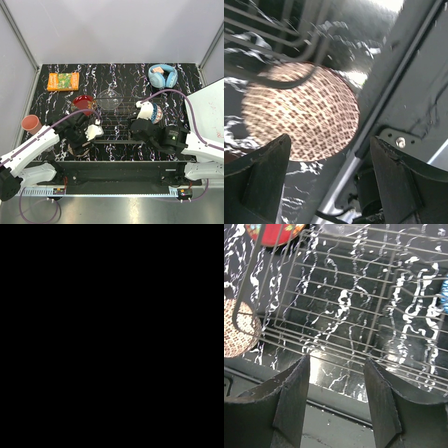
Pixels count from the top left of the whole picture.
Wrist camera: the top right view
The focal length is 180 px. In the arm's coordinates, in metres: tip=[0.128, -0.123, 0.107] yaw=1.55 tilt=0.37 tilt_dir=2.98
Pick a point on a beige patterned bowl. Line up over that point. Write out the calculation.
Beige patterned bowl: pixel (302, 112)
Spot straight below the gripper: (328, 97)
Gap right in the image ≈ -0.033 m
Gap up in the image ≈ -0.023 m
Image right, in the arm's axes = (cos(yaw), sin(yaw)) = (cos(1.55), sin(1.55)) = (0.021, 1.000)
Image up, in the arm's axes = (-sin(yaw), cos(yaw)) = (-1.000, 0.021)
Move = gap right × image right + gap up × image up = -0.033 × (0.021, 1.000) + (-0.023) × (-1.000, 0.021) = (0.022, -0.033) m
New position = tip + move = (0.128, -0.123) + (0.022, -0.033) = (0.150, -0.156) m
Length of the move = √(0.022² + (-0.033)²) = 0.040 m
Lined up before the move (within 0.02 m)? 0.040 ≥ 0.02, so no
